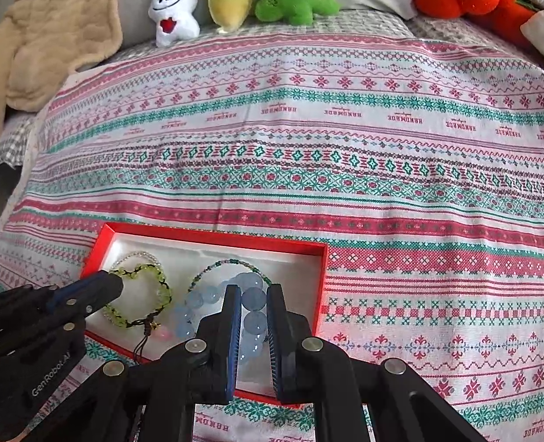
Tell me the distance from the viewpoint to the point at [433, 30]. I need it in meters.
0.400m
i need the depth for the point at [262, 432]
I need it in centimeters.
14.1cm
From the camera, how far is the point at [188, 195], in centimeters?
25.4cm
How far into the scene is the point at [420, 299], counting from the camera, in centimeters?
17.2cm
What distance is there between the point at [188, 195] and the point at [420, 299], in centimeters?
22.5cm
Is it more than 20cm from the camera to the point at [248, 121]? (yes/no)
yes
